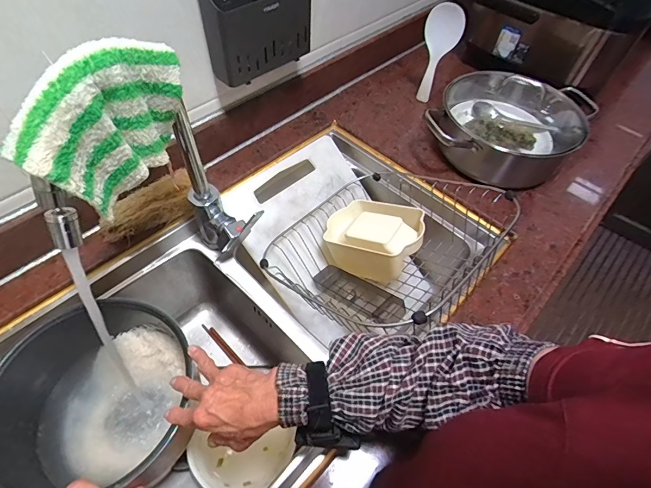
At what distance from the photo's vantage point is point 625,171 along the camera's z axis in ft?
2.384

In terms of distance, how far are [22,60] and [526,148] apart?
0.804 metres

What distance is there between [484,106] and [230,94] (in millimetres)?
528

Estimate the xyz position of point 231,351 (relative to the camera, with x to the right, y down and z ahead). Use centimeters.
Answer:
(-18.4, 21.1, 72.8)

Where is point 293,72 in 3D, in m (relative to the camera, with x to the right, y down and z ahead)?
(-0.064, -0.345, 0.746)

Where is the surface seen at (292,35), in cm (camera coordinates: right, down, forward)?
(-5.6, -35.7, 63.6)

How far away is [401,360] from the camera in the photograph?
363mm

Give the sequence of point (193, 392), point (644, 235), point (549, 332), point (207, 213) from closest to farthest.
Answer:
point (193, 392) < point (207, 213) < point (549, 332) < point (644, 235)

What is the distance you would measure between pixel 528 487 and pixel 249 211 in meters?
0.555

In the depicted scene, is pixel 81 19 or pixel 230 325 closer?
pixel 81 19

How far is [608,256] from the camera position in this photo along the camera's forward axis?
1.655 m

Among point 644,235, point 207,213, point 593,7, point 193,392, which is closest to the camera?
point 193,392

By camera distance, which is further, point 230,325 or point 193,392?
point 230,325

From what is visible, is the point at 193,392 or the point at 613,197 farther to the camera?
the point at 613,197

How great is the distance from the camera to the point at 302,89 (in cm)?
78.7

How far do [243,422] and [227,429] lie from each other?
20 millimetres

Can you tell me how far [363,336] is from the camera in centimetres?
38.0

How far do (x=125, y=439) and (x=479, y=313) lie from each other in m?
0.521

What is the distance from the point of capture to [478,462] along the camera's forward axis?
0.249 m

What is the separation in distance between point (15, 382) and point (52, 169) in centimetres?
36.7

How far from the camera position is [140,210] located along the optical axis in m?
0.581

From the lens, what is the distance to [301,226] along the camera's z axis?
684 millimetres

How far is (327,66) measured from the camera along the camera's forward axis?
80.6 centimetres
